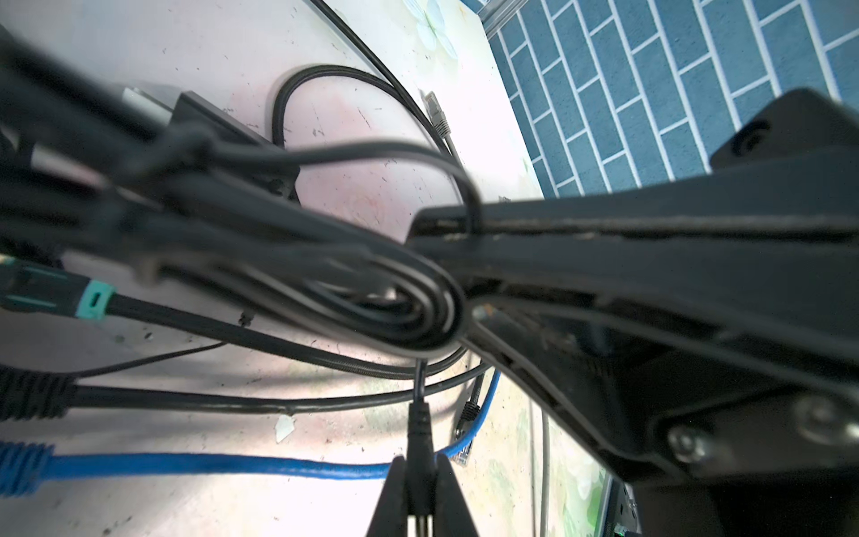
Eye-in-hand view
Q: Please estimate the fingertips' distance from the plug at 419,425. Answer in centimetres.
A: ~1.3 cm
